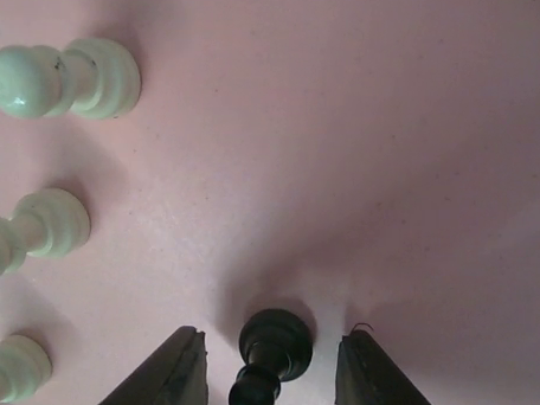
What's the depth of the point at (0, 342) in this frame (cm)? I'd estimate 12.0 centimeters.
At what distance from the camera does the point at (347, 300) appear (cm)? The camera is 9.4 centimeters from the point at (347, 300).
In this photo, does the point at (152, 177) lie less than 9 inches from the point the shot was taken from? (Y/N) Y
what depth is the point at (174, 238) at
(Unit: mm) I'd estimate 101 millimeters.
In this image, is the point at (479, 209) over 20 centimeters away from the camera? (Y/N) N
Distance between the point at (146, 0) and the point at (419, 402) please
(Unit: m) roughly 0.084 meters
